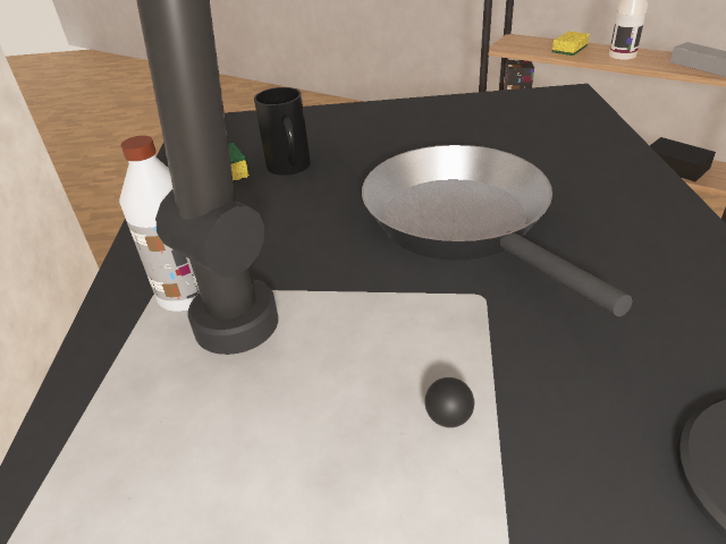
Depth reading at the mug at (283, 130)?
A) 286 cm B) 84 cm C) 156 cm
B

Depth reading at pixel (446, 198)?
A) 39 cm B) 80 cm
B

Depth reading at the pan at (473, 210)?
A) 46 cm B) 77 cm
B

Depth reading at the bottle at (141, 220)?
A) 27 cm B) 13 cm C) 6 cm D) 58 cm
D

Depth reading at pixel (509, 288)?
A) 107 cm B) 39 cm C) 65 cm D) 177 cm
C

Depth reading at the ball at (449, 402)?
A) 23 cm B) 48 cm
B

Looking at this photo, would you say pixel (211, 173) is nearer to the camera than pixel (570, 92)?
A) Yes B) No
A

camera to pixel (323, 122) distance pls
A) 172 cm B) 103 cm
B

